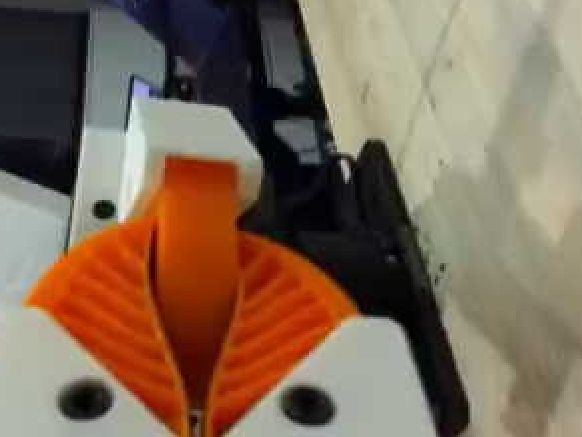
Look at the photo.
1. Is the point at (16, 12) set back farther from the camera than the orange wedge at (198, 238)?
yes
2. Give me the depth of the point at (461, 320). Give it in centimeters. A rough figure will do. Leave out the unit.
39
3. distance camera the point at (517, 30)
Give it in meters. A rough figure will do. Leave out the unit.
0.35
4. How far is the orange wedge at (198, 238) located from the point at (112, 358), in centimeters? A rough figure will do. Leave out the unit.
3
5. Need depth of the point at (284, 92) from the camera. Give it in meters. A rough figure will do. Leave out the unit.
0.96
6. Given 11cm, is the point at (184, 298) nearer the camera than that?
no
